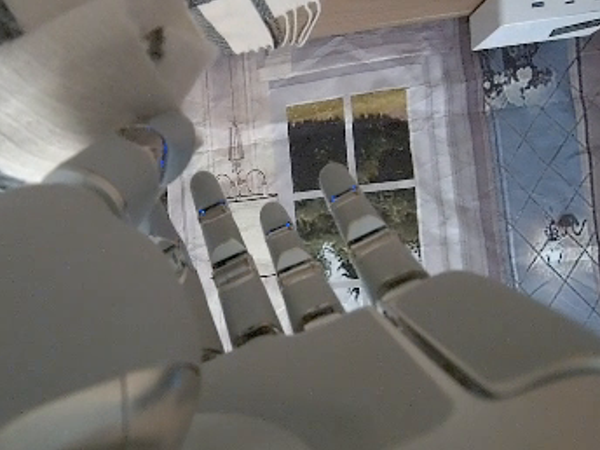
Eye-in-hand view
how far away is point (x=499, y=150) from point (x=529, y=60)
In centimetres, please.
~12.1 centimetres
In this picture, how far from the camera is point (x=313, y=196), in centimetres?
~58.2 centimetres
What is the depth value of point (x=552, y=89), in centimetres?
~62.9 centimetres
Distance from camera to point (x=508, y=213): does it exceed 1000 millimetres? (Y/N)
N
